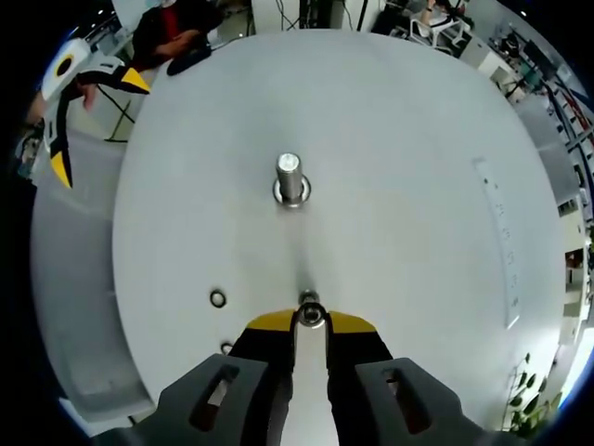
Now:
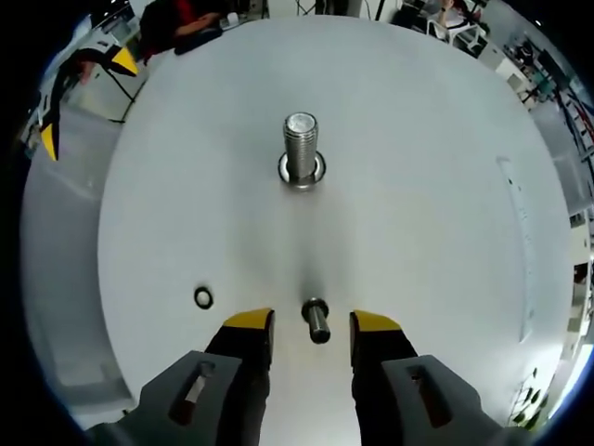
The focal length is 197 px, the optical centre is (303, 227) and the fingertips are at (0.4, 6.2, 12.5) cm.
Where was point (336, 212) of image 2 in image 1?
[322, 224]
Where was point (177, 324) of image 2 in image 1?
[195, 323]
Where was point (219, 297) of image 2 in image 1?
[231, 297]
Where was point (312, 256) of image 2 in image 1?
[305, 263]
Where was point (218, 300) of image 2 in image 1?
[231, 300]
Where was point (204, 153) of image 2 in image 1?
[207, 175]
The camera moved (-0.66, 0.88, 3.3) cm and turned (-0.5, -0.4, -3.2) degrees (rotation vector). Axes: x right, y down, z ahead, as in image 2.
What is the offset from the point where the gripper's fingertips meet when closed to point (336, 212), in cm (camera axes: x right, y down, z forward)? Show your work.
Same point in image 1: (322, 224)
Lens distortion: small
Corrected for the turn = (322, 224) rotated by (0.5, 0.4, 3.2) degrees = (324, 223)
Disparity in x = 324 - 336 = -12 px
Pixels from centre = 324 - 303 = 21 px
Depth = (focal length * move right - pixels from centre * move ahead) / disparity = (197 * (-0.66) - 21 * 3.3) / (-12) = (-130.02 - 69.3) / (-12) = -199.32 / (-12) = 16.6 cm
Right of the camera = (x - centre x) * depth / focal length = (336 - 303) * 16.6 / 197 = 2.8 cm
Down from the camera = (y - centre y) * depth / focal length = (212 - 227) * 16.6 / 197 = -1.3 cm
Offset = (right, down, depth) - fingertips = (2.8, -1.3, 16.6) - (0.4, 6.2, 12.5) = (2.4, -7.5, 4.1) cm
Between the fingers? no
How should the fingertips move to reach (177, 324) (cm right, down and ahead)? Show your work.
Same point in image 1: (195, 323)
Lens distortion: too large to triangulate
Estimated depth ~ 13.8 cm
Right of the camera ~ -11.6 cm
Down from the camera ~ 8.9 cm
Offset = (right, down, depth) - fingertips = (-11.6, 8.9, 13.8) - (0.4, 6.2, 12.5) = (-12.0, 2.7, 1.3) cm
Between the fingers? no
